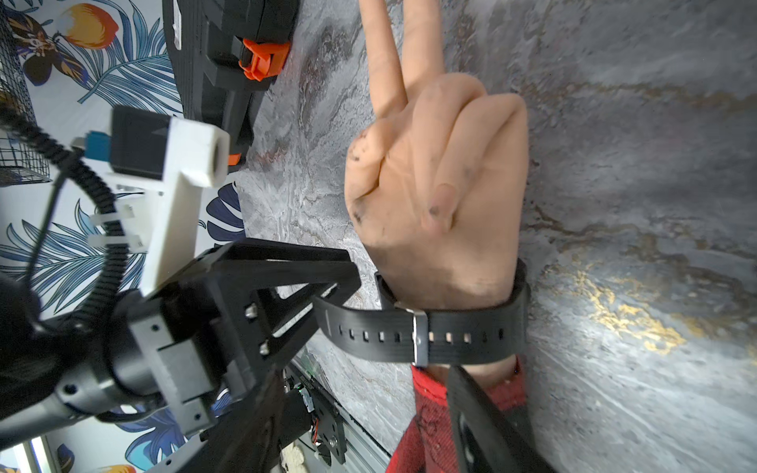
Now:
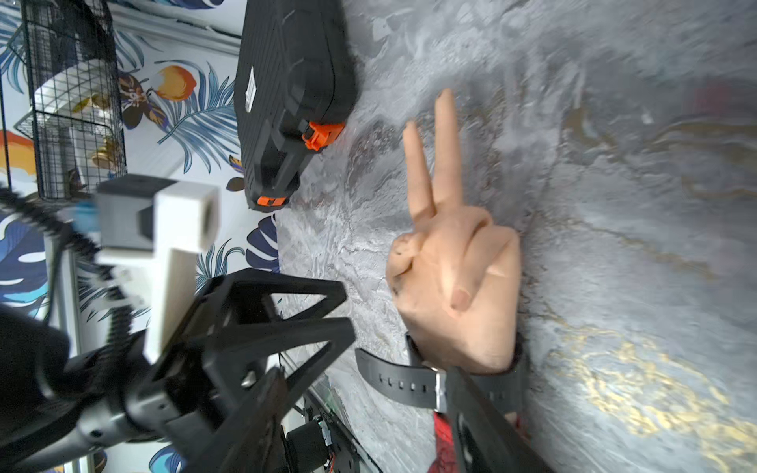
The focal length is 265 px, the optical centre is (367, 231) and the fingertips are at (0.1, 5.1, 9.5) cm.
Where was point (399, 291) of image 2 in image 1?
[362, 216]
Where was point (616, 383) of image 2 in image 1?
[630, 292]
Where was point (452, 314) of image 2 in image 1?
[432, 232]
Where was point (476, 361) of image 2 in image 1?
[465, 294]
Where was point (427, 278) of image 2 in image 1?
[398, 193]
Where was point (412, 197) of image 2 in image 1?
[375, 86]
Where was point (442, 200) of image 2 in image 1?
[415, 79]
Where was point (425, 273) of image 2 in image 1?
[395, 188]
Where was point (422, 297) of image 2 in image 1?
[392, 220]
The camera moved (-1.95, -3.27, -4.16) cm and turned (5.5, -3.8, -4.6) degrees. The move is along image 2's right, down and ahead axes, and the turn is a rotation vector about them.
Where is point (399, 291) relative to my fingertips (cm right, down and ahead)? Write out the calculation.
In image 1: (362, 216)
Lens distortion: small, but non-square pixels can throw off triangulation
Estimated depth ≈ 18.0 cm
Right of the camera ≈ 2.2 cm
Down from the camera ≈ 3.8 cm
From the fingertips = (right, down, depth) - fingertips = (2.2, 3.8, 18.0) - (0.1, 5.1, 9.5) = (2.1, -1.3, 8.5) cm
Would the fingertips close on that exact spot? no
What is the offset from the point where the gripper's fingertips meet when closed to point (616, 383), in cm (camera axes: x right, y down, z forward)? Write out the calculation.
In image 1: (630, 292)
Lens distortion: small
Without the rotation = (630, 292) rotated by (-5.5, 3.8, 4.6) degrees = (670, 349)
Shift in x = 670 - 616 = 54 px
Pixels from centre = 670 - 367 = 303 px
Depth = (focal length · move right - pixels from centre · move ahead) / shift = (265 · (-1.95) - 303 · (-4.16)) / 54 = (-516.75 - (-1260.48)) / 54 = 743.73 / 54 = 13.8 cm
Right of the camera ≈ 13.0 cm
Down from the camera ≈ 7.4 cm
From the fingertips = (right, down, depth) - fingertips = (13.0, 7.4, 13.8) - (0.1, 5.1, 9.5) = (12.9, 2.3, 4.3) cm
Would the fingertips close on that exact spot? no
